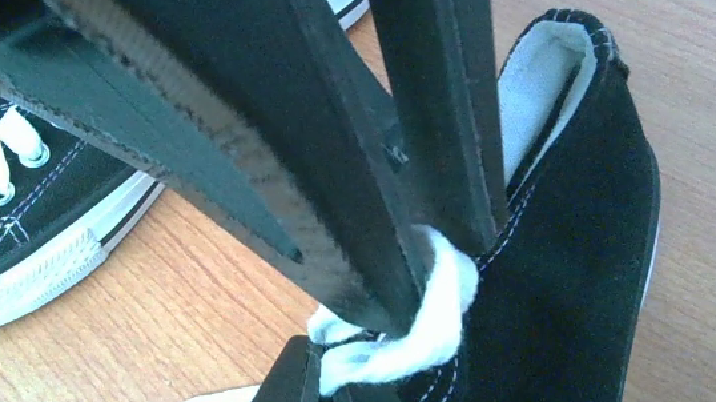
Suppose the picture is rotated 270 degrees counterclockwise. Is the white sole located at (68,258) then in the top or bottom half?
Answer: top
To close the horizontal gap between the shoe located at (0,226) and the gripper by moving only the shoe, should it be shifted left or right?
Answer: right
